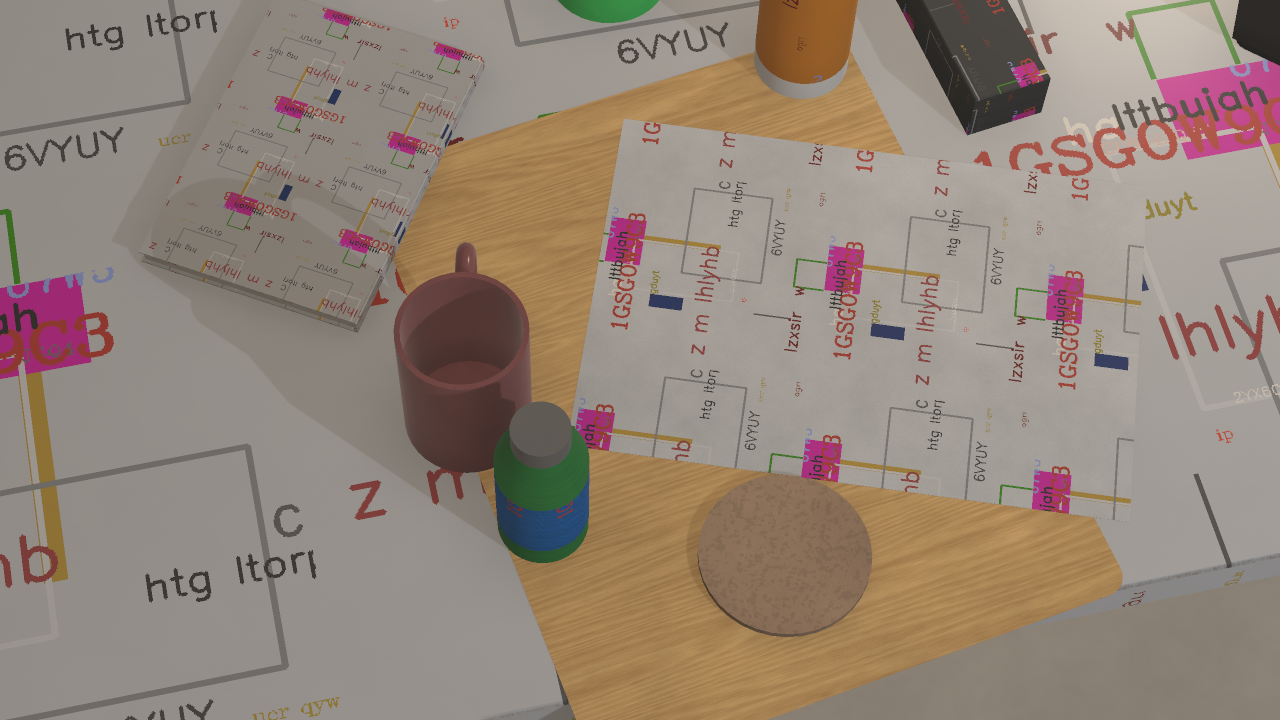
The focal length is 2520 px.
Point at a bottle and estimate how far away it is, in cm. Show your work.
Pixel: (542, 484)
Edge pixels: (495, 482), (588, 482)
Size in the image = 588 - 495 = 93 px
Physical size ≈ 4.6 cm
Distance = focal length · physical size / size in the image = 2520 · 4.6 / 93 = 124.6 cm
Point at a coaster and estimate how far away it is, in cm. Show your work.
Pixel: (784, 555)
Edge pixels: (698, 556), (871, 556)
Size in the image = 871 - 698 = 173 px
Physical size ≈ 8.9 cm
Distance = focal length · physical size / size in the image = 2520 · 8.9 / 173 = 129.6 cm
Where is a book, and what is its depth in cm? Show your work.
Pixel: (314, 162)
Edge pixels: (213, 112), (416, 209)
Size in the image = √((416 - 213)² + (209 - 112)²) = 225 px
Physical size ≈ 13.1 cm
Distance = focal length · physical size / size in the image = 2520 · 13.1 / 225 = 146.7 cm
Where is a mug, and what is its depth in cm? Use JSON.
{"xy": [461, 349], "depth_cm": 133.6}
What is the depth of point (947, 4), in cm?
143.2
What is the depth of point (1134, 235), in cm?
140.0
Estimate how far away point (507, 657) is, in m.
1.271
